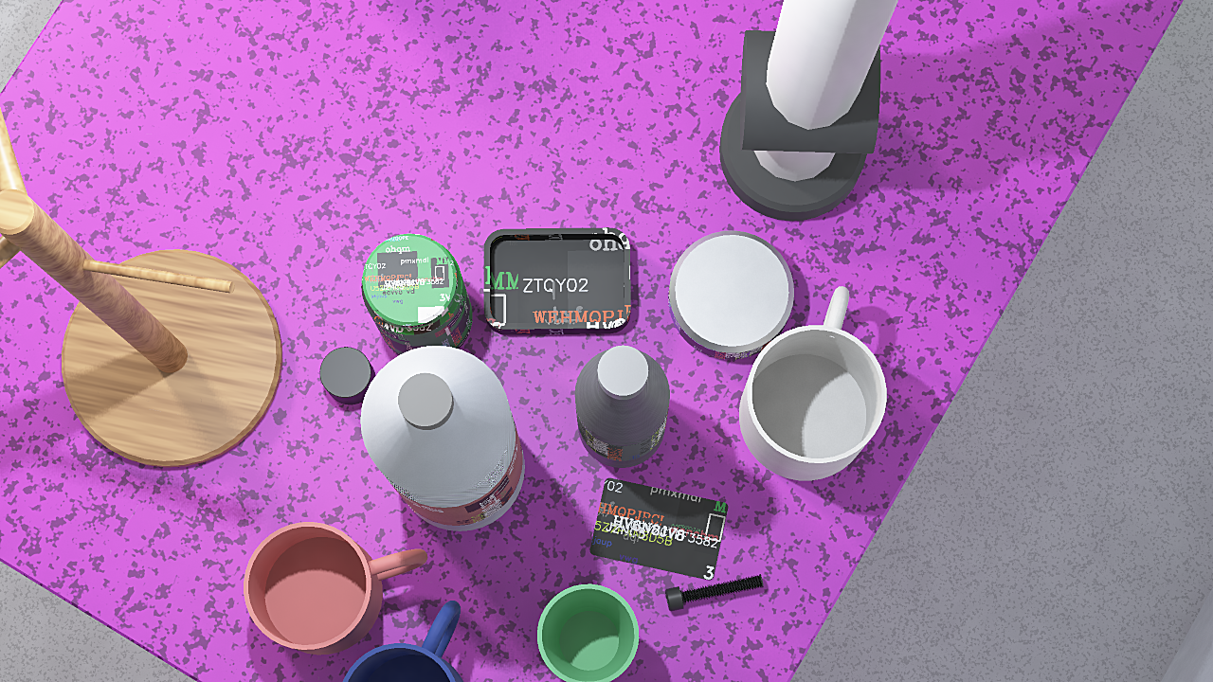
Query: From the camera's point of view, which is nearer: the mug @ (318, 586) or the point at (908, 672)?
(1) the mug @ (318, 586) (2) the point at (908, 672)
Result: 1
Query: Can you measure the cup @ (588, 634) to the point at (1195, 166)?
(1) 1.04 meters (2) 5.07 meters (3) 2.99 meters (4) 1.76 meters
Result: 1
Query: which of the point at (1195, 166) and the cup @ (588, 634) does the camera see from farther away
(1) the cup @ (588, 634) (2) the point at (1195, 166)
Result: 2
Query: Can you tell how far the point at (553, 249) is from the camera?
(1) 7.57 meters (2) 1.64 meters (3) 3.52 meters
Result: 2
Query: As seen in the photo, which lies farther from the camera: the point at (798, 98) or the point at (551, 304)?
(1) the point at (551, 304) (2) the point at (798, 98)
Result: 1
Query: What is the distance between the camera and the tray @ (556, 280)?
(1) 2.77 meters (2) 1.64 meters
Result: 2
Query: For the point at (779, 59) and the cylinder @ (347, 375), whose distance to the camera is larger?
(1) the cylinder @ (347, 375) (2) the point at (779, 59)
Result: 1
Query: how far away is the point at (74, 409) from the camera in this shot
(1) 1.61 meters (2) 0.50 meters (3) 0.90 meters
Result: 1
